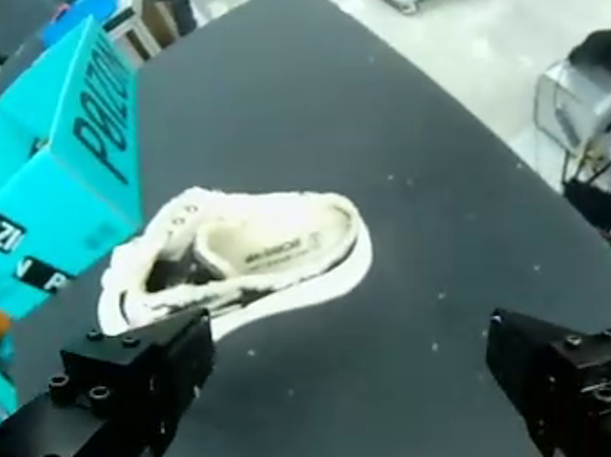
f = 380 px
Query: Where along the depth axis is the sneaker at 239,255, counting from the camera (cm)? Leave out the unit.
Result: 31.8
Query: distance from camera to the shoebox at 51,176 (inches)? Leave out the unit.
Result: 12.5
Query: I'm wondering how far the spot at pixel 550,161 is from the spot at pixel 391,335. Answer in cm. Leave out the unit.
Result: 96.1
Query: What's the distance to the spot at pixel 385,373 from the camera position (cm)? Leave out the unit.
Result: 26.4
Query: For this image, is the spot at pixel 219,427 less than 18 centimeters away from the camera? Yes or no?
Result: No.
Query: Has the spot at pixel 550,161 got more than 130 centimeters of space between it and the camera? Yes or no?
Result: No.
